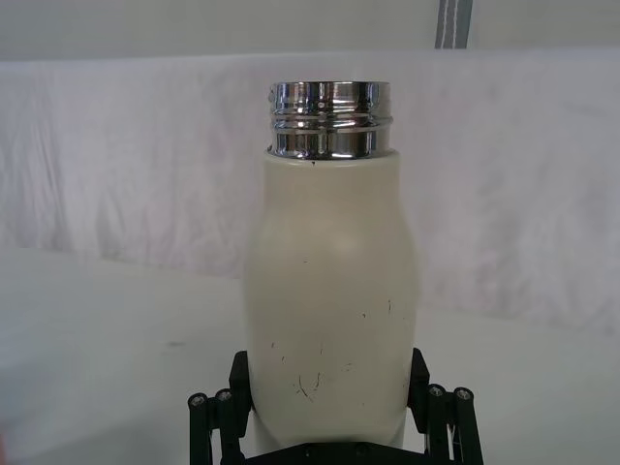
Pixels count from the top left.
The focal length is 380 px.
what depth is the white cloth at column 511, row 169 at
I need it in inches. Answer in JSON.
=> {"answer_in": 18.4}
